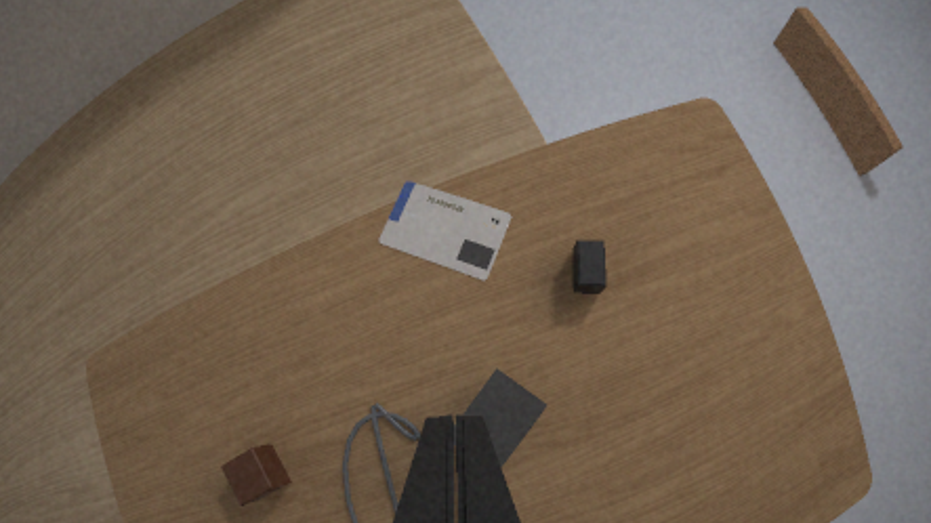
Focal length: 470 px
### Along the gripper's pointing direction, how far is the fingertip plane from the card at (446, 229)? (Unit: mm) Answer in JSON.
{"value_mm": 216}

### How far apart sideways are the gripper tips and the block at (255, 473), and in what direction? (Unit: mm) Answer in JSON. Positive means right.
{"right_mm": -136}

### fingertips to the block at (505, 412) under 180mm? Answer in JSON.
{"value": true}

### What is the current distance between the fingertips and the block at (589, 267)? (Unit: mm) Answer in JSON.
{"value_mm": 190}

### Operator question: is the spot at pixel (255, 368) on the right of the gripper? Answer in JSON.
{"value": false}

### Suppose you drive the end effector forward by 40mm. Would you still come up short of the block at (255, 473)? Answer in JSON.
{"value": true}

### How far off are the gripper fingertips from the spot at pixel (263, 429)? (Unit: mm) Answer in JSON.
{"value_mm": 242}

### Please say whether the spot at pixel (352, 206) lies to the right of the robot's hand. Answer in JSON.
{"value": false}

